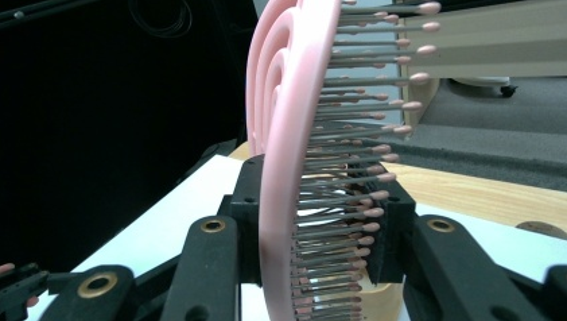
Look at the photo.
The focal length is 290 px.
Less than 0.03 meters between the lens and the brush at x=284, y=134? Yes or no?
No
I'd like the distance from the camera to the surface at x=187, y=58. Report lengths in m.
Maybe 1.43 meters.
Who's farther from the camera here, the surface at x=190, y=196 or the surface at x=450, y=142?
The surface at x=450, y=142 lies farther out.
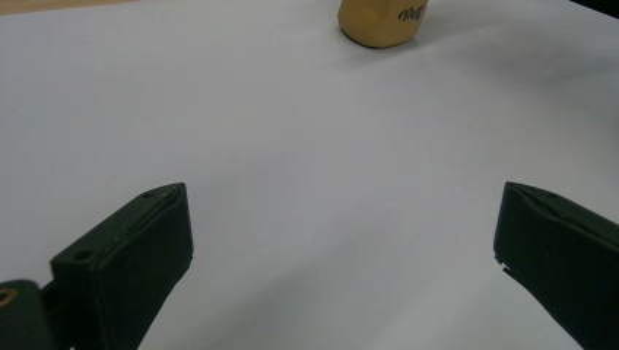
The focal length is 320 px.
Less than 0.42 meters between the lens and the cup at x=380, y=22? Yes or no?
Yes
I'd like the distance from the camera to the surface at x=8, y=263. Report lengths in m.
Maybe 0.14 meters.
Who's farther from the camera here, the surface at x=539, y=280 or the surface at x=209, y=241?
The surface at x=209, y=241 lies farther out.
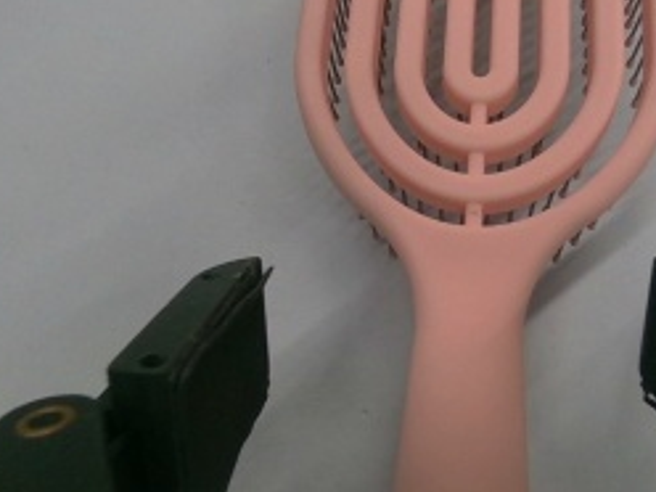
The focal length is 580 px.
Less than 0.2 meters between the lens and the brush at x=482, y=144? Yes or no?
Yes
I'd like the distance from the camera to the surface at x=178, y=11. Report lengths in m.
Maybe 0.16 meters.
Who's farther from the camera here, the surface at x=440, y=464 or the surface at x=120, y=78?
The surface at x=120, y=78 lies farther out.
